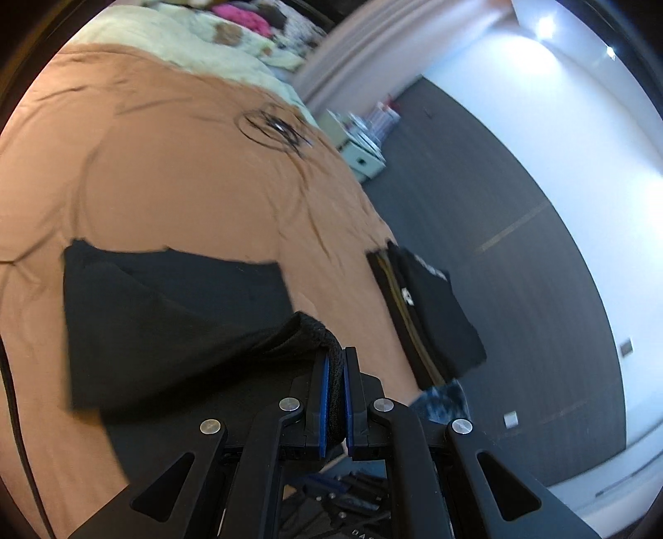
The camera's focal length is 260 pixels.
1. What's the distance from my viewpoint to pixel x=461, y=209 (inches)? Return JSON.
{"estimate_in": 50.6}
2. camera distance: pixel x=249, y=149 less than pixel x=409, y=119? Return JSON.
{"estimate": true}
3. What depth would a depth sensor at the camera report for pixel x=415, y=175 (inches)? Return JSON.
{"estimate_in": 57.2}
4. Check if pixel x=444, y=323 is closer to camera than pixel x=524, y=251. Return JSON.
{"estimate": true}
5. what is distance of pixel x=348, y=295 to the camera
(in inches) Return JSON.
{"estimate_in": 19.7}
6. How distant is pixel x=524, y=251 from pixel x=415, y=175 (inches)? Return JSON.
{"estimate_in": 32.0}
